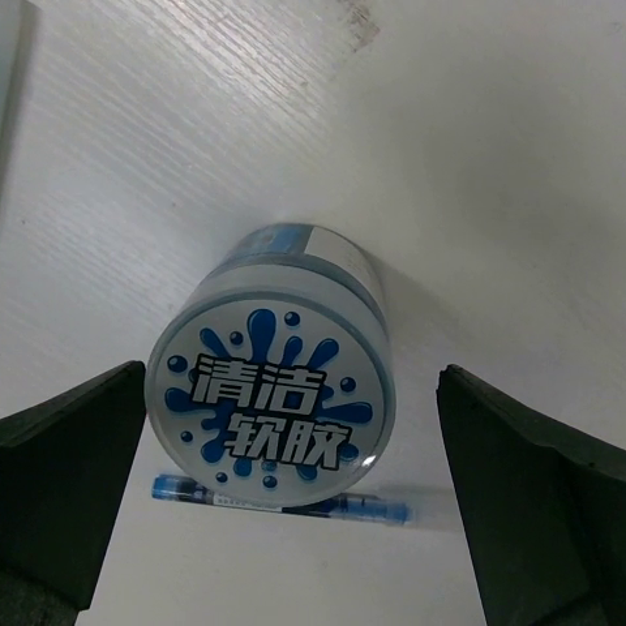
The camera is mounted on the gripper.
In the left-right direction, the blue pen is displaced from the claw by 5 centimetres to the left.
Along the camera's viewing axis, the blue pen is 22 centimetres out.
